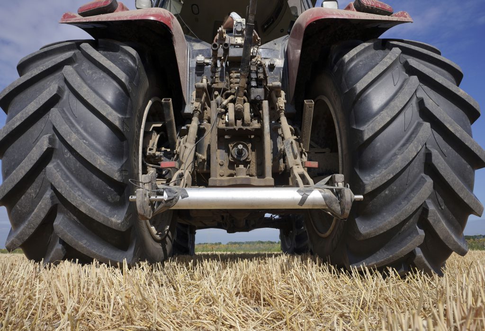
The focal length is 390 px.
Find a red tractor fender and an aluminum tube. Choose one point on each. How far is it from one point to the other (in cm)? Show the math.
Red tractor fender: at (143, 34), depth ≈ 250.6 cm
Aluminum tube: at (247, 197), depth ≈ 185.8 cm
Gap across the image ≈ 120.5 cm
Depth gap = 250.6 − 185.8 = 64.8 cm
Total distance = √(gap across the image² + depth gap²) = √(120.5² + 64.8²) = 136.8 cm
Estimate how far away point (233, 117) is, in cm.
258.6
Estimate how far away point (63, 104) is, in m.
2.128
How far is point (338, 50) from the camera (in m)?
2.511
